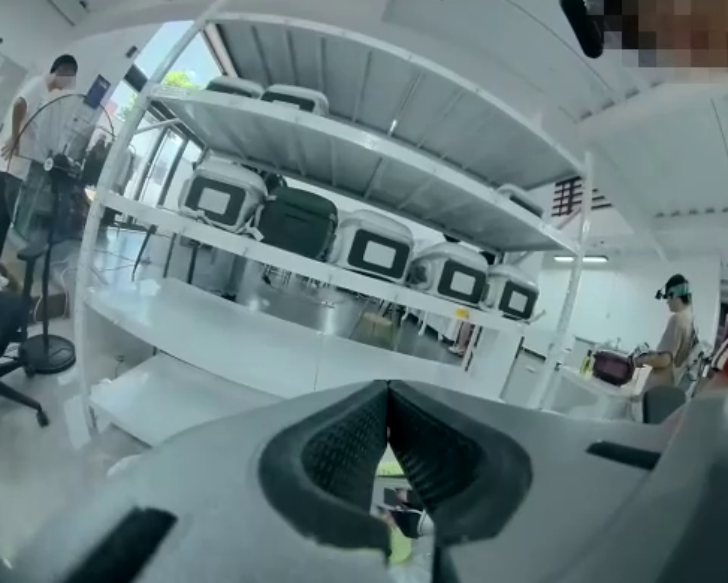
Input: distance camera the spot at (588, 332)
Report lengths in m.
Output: 2.907m
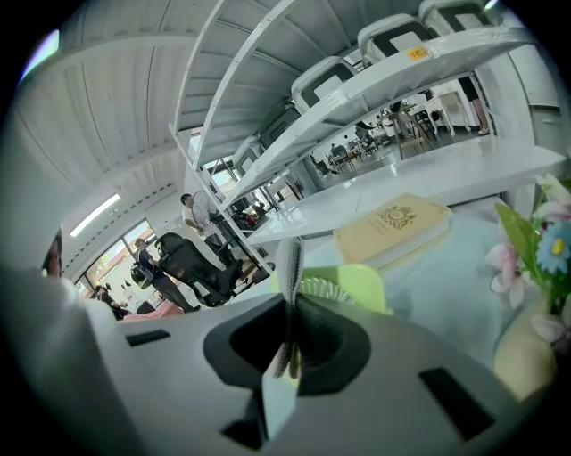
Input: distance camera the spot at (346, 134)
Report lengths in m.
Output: 3.886m
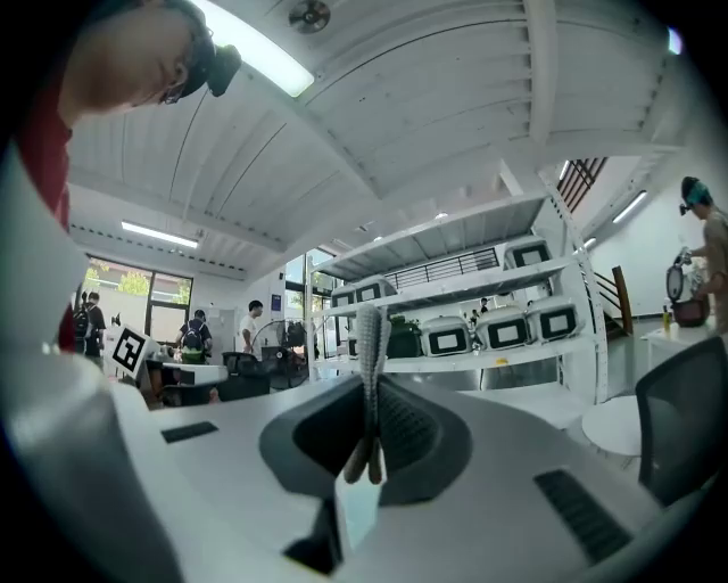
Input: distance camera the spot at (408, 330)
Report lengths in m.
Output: 1.210m
